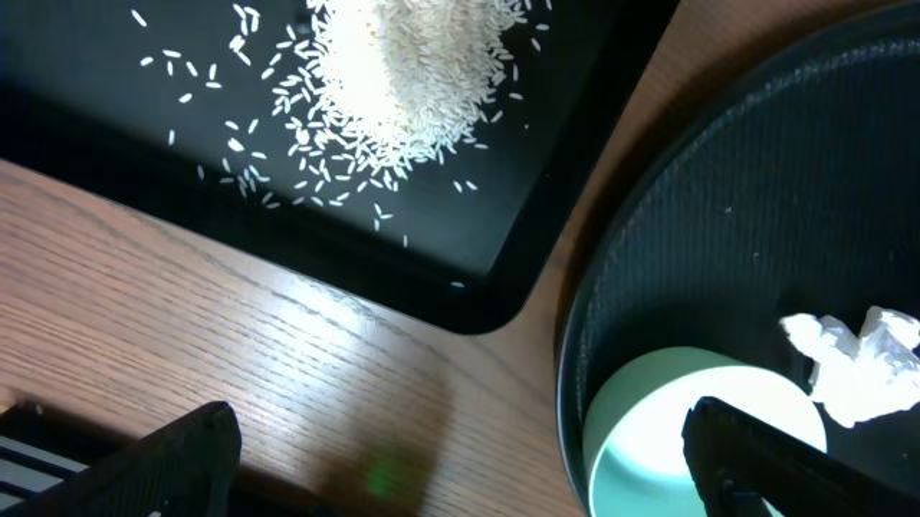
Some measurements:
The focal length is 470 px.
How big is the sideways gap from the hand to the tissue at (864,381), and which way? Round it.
It comes to 22 centimetres right.
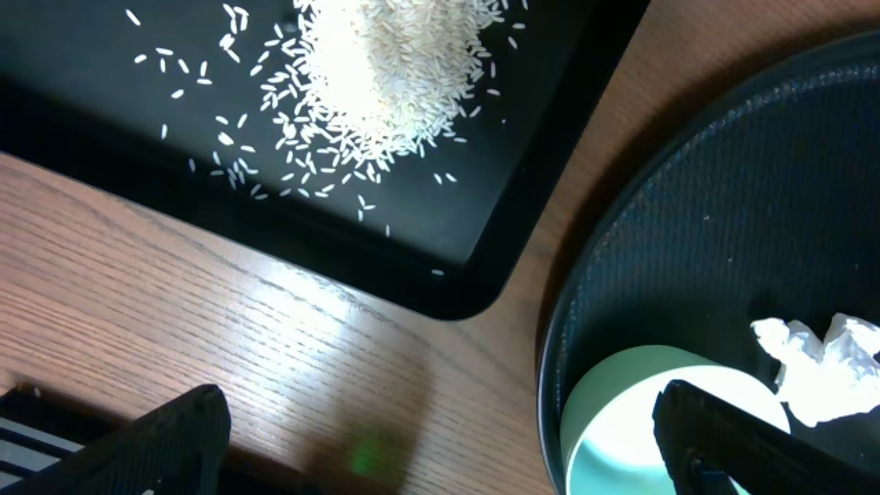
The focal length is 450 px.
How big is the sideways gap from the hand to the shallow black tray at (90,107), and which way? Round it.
It comes to 16 centimetres left.
